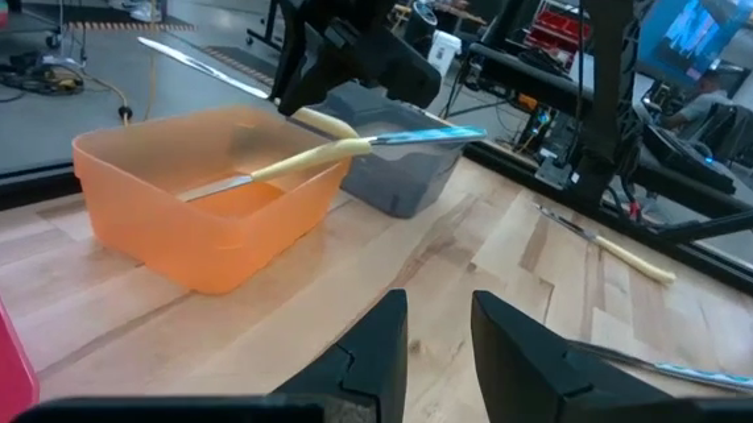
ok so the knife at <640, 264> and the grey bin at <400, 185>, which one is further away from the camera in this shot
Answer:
The knife.
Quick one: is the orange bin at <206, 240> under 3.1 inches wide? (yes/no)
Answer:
No.
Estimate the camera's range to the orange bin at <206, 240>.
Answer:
Around 10.0 inches.
